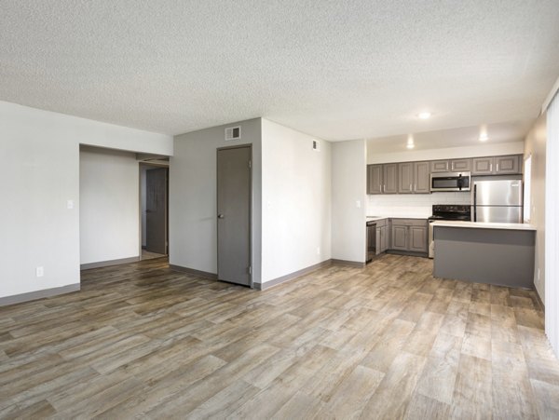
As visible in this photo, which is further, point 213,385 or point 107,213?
point 107,213

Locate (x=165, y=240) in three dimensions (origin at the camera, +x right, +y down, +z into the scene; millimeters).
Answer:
(-2701, 728, 7262)

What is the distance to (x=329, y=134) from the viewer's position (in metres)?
5.46

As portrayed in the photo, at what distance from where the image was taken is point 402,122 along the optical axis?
4543mm

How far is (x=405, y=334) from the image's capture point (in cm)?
294

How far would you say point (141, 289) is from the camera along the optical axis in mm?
4496

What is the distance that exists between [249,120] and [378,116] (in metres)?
1.83

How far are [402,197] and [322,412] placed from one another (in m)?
6.74

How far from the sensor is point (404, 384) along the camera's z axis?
7.01 feet

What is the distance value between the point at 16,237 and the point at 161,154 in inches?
95.6

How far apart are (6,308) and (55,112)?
2534 mm

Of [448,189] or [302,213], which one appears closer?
[302,213]

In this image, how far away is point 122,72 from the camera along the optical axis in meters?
2.81

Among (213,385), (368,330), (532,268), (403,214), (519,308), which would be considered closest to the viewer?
(213,385)

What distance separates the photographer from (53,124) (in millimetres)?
4121

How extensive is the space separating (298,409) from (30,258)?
13.0 feet

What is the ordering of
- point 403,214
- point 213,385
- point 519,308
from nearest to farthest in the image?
point 213,385
point 519,308
point 403,214

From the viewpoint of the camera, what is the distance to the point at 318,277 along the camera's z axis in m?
5.11

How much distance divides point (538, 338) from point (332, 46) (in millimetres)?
3214

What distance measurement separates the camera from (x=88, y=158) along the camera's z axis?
582 cm

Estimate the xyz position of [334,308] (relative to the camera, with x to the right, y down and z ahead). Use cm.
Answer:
(65, 118, 365)

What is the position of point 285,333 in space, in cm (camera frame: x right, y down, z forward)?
(6, 119, 296)

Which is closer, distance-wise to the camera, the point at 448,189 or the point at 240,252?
the point at 240,252
